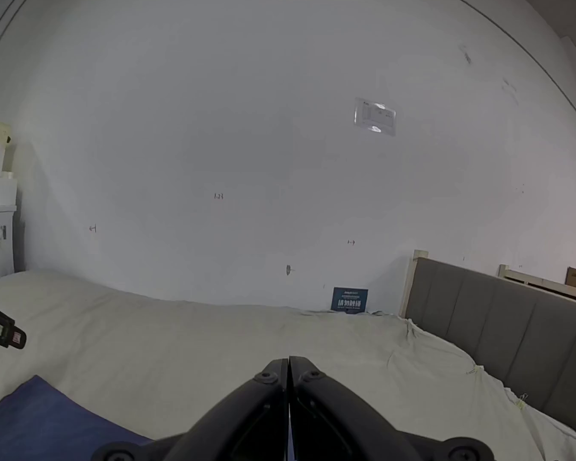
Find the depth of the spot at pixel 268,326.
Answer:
roughly 81 centimetres
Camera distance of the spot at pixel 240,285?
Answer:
roughly 103 centimetres
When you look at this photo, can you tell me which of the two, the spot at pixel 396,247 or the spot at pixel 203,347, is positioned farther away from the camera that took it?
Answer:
the spot at pixel 396,247
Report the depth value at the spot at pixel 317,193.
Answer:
roughly 106 centimetres
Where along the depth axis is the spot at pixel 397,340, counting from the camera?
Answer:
roughly 74 centimetres
